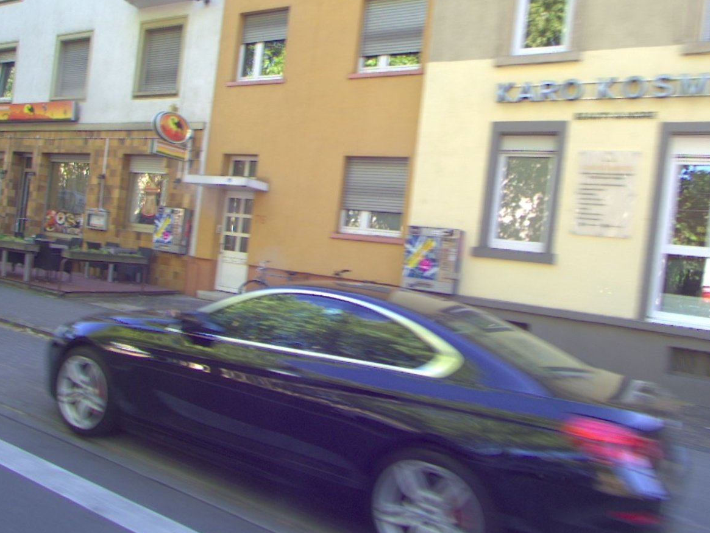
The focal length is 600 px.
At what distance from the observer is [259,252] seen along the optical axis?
1294 centimetres

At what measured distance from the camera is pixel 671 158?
28.3 feet

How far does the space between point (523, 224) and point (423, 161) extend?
199 cm

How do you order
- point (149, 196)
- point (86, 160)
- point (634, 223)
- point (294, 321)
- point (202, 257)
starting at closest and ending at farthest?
1. point (294, 321)
2. point (634, 223)
3. point (202, 257)
4. point (149, 196)
5. point (86, 160)

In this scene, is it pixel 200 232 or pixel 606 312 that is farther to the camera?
pixel 200 232

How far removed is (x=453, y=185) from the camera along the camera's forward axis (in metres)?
10.0

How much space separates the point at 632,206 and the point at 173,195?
33.0 ft

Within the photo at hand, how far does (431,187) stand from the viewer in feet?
33.5

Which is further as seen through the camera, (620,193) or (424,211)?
(424,211)

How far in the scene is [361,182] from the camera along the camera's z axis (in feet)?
39.4

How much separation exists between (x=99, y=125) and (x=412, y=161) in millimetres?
9241

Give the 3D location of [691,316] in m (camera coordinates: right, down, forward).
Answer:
(4.64, 0.66, 8.42)

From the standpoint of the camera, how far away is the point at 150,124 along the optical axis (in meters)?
14.9

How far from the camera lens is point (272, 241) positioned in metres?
12.8

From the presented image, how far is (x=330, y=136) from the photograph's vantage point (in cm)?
1223

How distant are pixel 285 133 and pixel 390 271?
151 inches

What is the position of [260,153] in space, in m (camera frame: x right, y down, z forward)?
(-2.07, -2.36, 13.09)

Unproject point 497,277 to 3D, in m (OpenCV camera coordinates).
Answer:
(2.25, 0.17, 9.61)

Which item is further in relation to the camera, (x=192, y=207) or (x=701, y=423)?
(x=192, y=207)

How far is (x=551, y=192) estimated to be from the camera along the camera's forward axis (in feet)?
30.3

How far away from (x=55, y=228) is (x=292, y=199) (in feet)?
28.3

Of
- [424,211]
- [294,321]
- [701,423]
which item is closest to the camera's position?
[294,321]

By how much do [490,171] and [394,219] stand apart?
254 centimetres
